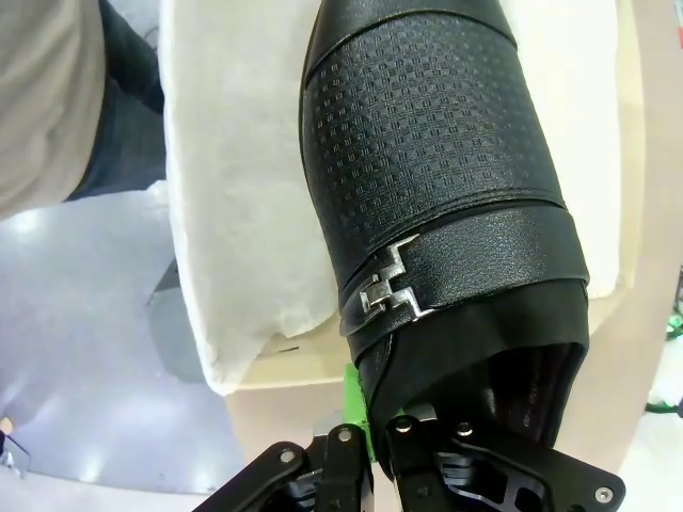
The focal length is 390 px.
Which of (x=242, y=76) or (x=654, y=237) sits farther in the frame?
(x=654, y=237)

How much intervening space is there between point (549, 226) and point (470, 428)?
6.0 cm

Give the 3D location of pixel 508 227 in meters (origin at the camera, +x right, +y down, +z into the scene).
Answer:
(0.042, -0.009, 0.093)

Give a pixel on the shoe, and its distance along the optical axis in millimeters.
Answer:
(438,181), 101 millimeters

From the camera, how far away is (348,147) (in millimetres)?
118

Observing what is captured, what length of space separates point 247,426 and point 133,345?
3.974ft

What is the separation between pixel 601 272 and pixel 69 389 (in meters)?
1.925

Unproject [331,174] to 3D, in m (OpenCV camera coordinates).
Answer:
(-0.004, -0.029, 0.125)

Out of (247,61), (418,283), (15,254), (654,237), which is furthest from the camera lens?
(15,254)

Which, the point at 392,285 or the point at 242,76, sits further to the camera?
the point at 242,76

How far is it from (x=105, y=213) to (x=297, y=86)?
1210mm

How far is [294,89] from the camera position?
0.296 meters

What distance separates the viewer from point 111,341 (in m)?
1.338

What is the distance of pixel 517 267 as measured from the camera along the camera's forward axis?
0.296ft

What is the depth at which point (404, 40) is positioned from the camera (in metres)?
0.108

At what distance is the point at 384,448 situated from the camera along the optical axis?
0.107 metres

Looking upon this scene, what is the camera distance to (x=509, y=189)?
96 millimetres

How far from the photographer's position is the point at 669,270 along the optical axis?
0.390 m
